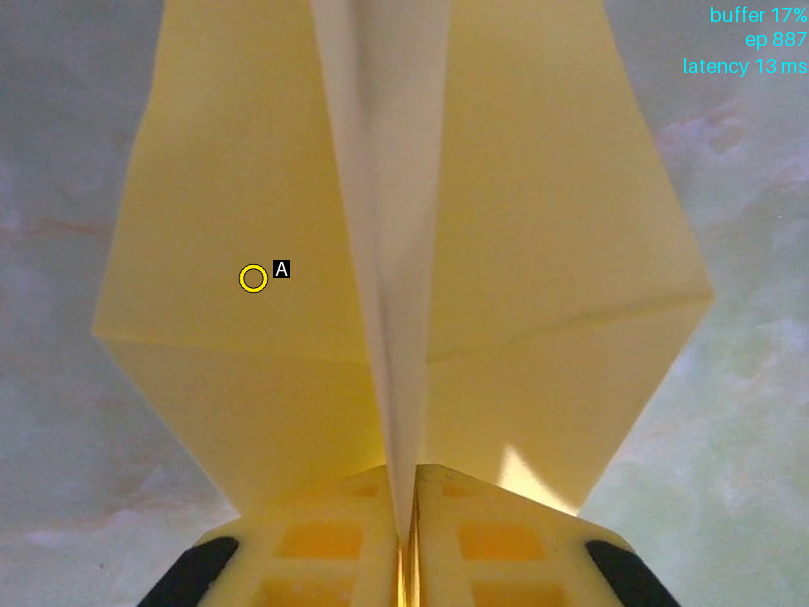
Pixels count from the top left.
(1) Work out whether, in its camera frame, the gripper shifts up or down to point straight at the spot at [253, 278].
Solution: up
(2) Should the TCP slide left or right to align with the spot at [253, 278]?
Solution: left
